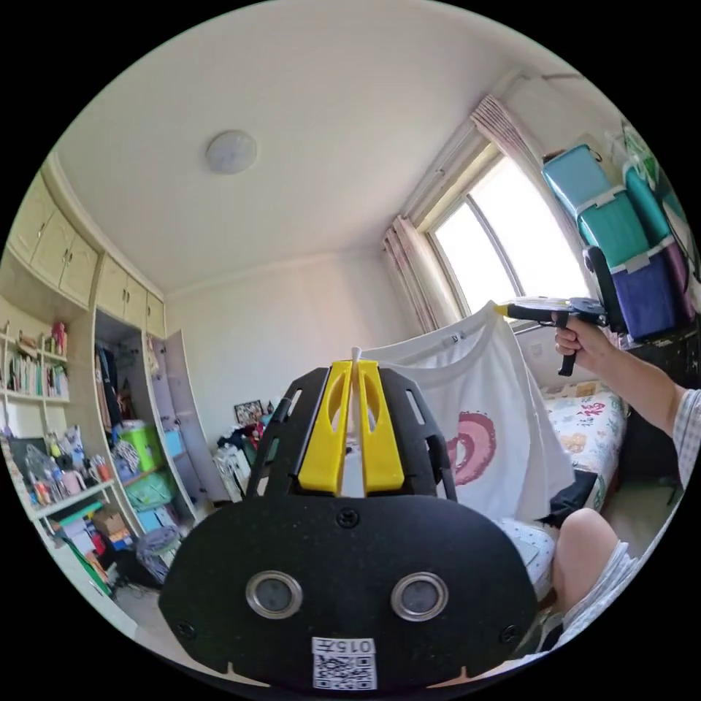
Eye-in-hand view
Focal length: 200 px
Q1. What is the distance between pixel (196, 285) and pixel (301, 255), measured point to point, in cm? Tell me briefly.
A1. In the real scene, pixel (196, 285) and pixel (301, 255) are separated by 160.4 centimetres, point to point.

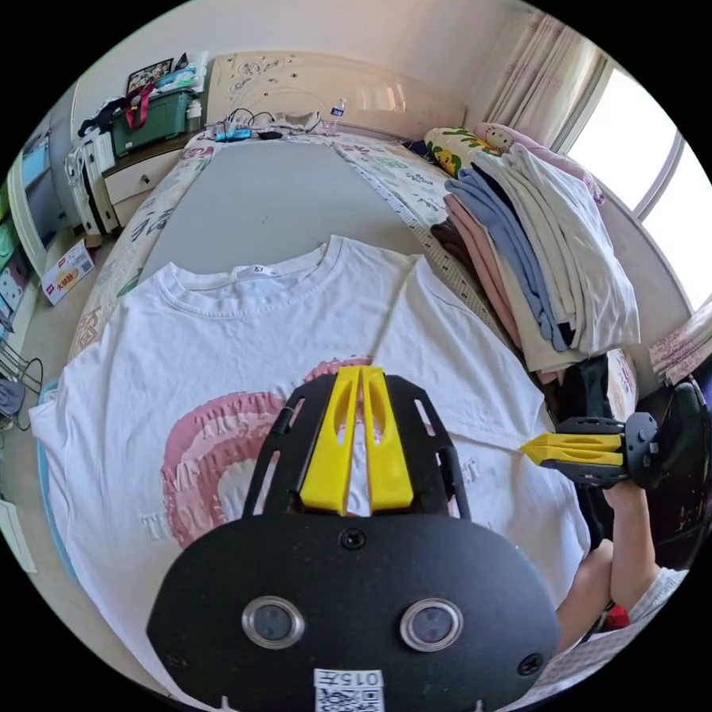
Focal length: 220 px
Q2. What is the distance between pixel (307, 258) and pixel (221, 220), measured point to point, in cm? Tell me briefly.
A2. In the real scene, pixel (307, 258) and pixel (221, 220) are separated by 19.8 centimetres, point to point.

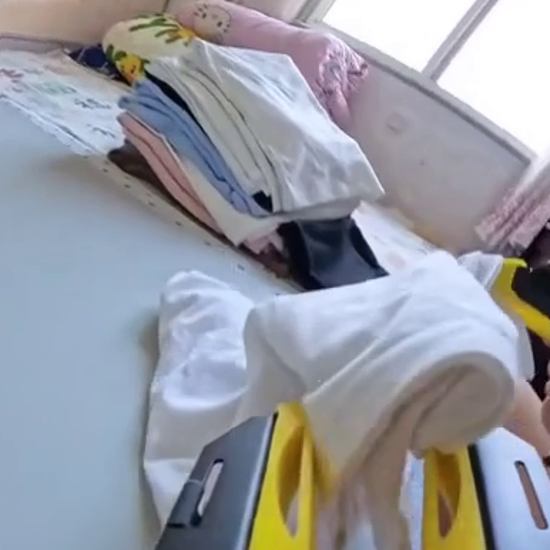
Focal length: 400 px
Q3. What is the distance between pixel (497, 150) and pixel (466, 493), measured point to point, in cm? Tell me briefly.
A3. In the real scene, pixel (497, 150) and pixel (466, 493) are separated by 202.7 centimetres, point to point.

